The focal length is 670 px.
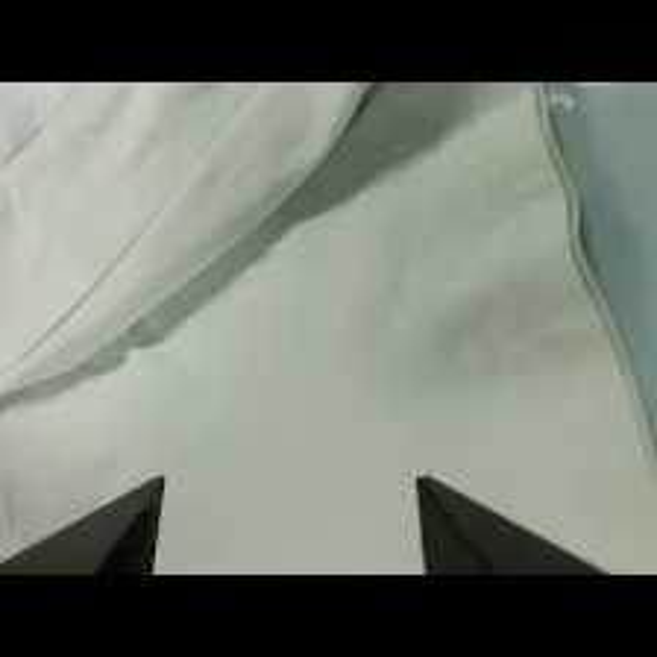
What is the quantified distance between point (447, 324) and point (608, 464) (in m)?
0.074

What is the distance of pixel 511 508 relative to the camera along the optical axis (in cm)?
24.8

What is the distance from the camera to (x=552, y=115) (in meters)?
0.215

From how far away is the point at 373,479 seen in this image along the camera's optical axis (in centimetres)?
29.4

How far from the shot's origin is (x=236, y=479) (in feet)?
1.188

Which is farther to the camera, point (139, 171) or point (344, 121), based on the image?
point (139, 171)

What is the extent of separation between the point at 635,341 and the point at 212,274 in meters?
0.203

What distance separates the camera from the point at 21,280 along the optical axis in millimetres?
462

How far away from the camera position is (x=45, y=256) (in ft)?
1.498

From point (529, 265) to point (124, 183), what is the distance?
0.242 m

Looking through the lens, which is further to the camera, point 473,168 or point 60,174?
point 60,174

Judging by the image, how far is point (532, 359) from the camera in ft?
0.766

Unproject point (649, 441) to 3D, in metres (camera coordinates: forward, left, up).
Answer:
(0.212, -0.114, -0.024)

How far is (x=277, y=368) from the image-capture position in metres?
0.327

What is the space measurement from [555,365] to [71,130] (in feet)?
1.045

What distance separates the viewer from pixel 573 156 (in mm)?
213

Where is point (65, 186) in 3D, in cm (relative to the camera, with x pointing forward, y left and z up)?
(42.6, 13.9, 11.3)

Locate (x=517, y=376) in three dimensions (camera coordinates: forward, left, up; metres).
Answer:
(0.238, -0.082, -0.004)

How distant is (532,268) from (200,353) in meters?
0.190

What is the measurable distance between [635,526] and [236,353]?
0.643 ft
